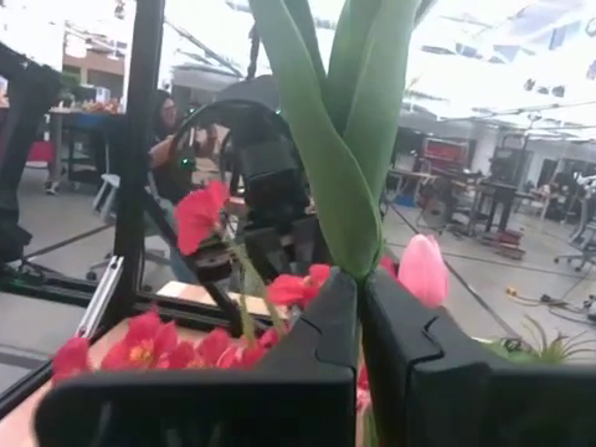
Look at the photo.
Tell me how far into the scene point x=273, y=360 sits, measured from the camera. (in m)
0.061
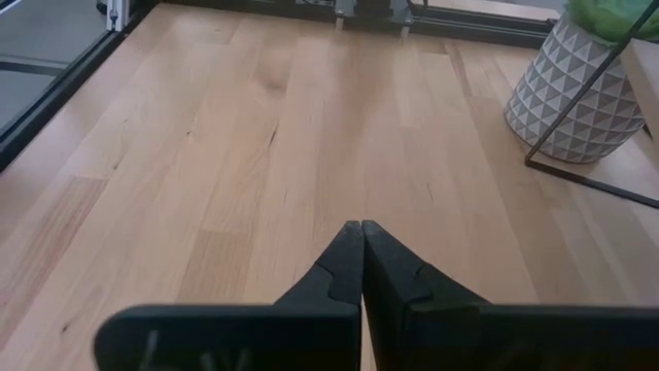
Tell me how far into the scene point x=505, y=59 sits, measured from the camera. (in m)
0.523
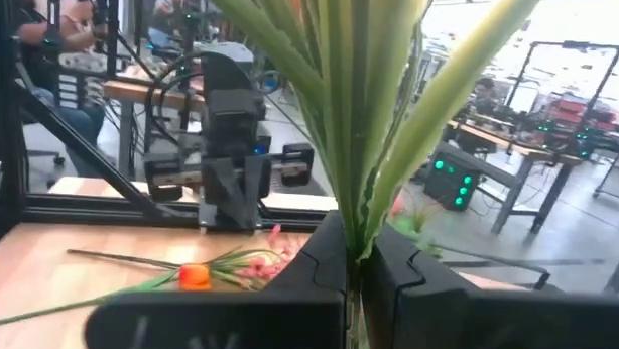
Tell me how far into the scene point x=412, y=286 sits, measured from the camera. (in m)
0.059
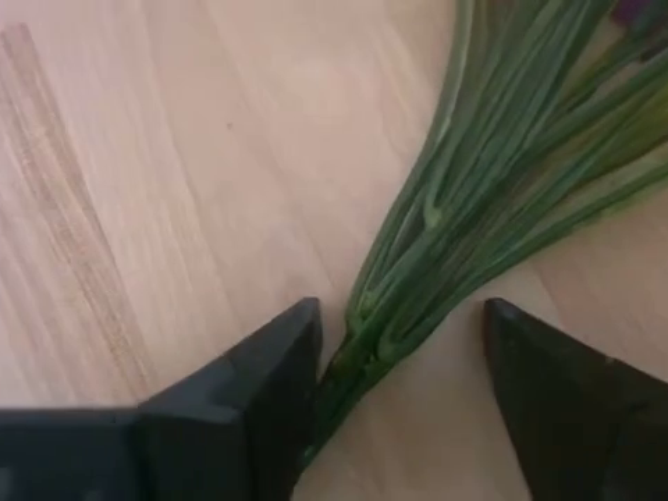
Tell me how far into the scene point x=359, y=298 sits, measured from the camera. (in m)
0.095
